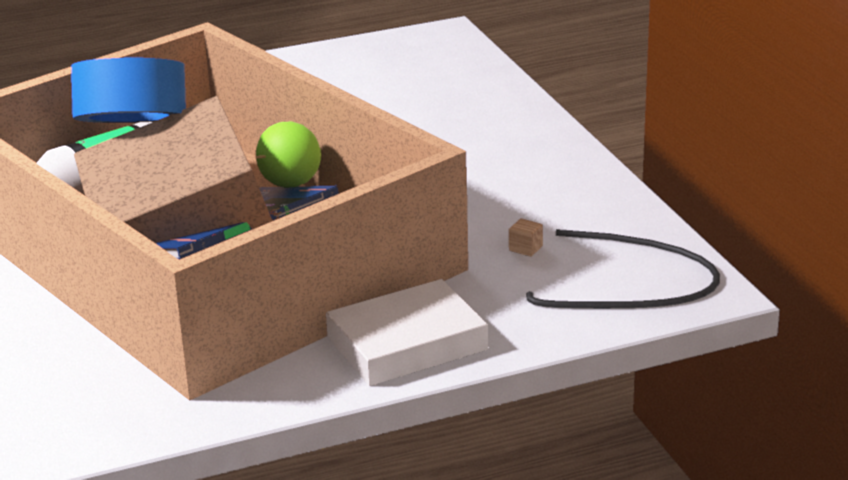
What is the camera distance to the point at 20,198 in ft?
4.869

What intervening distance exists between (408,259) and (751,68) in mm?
640

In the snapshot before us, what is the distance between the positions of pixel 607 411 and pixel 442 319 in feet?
3.602

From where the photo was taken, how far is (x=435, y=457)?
2372mm

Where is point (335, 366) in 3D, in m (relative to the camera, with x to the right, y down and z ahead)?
(-0.073, 0.104, 1.393)

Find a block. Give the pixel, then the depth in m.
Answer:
(525, 237), 1.530 m

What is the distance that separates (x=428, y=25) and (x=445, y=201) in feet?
1.939

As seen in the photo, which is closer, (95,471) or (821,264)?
(95,471)

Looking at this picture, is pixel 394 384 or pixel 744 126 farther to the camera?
pixel 744 126

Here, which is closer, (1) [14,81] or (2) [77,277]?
(2) [77,277]

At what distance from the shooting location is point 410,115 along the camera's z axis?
1.802m

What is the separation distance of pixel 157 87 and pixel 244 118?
193 millimetres

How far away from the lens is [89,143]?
1.613 m

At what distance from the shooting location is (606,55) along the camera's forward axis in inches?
140.07

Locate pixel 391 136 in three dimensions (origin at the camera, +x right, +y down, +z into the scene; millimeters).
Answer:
(-29, -93, 1518)

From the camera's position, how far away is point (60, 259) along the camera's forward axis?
1.462m

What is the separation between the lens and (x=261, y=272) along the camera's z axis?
4.450 ft

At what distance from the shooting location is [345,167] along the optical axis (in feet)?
5.235
